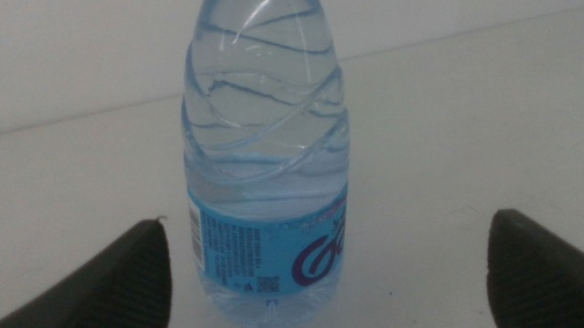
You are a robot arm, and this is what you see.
The left/right displacement of the bottle near (268, 143) relative to the tool tip is 18 millimetres to the left.
Along where the gripper points, the separation between its tips and the bottle near (268, 143) is 66 millimetres.
